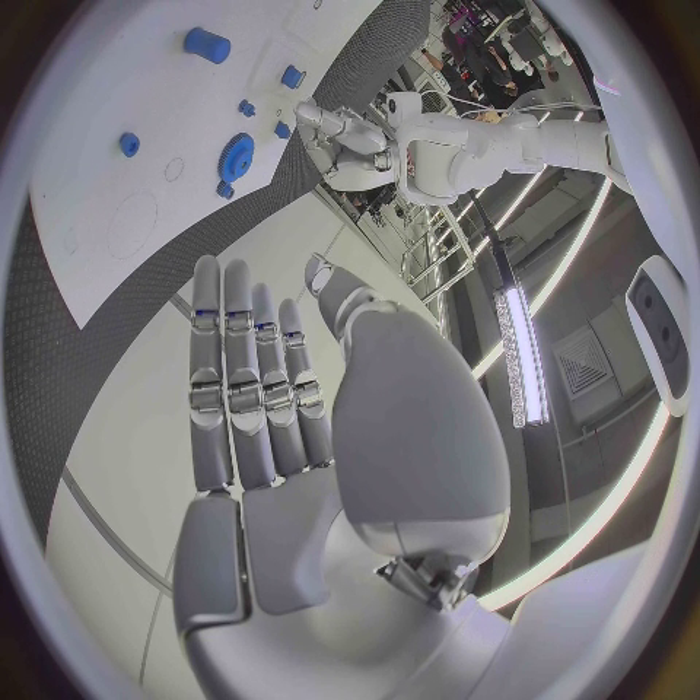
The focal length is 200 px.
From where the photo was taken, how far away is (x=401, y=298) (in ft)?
4.344

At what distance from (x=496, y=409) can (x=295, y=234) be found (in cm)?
246.0

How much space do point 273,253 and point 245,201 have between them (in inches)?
33.47

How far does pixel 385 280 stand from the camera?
1.324m

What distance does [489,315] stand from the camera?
2144mm

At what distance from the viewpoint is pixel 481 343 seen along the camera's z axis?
2152mm

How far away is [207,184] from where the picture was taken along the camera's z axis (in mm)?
194

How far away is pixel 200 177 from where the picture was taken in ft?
0.565

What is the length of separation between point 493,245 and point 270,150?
2.362 ft

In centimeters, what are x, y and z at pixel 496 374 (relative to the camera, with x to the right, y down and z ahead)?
(183.9, 22.2, 193.6)

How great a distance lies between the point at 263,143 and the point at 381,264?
1164mm

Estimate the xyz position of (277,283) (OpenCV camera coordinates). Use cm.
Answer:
(-39.8, -32.9, 113.8)

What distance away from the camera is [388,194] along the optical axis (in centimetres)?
166.8

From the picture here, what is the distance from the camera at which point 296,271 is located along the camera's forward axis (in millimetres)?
1193

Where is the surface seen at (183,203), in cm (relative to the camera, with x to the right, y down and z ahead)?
(-20.3, -15.0, 17.3)

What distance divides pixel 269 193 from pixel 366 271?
0.985 metres

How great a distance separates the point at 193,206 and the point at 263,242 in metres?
0.993

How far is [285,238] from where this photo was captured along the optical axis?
1140 mm
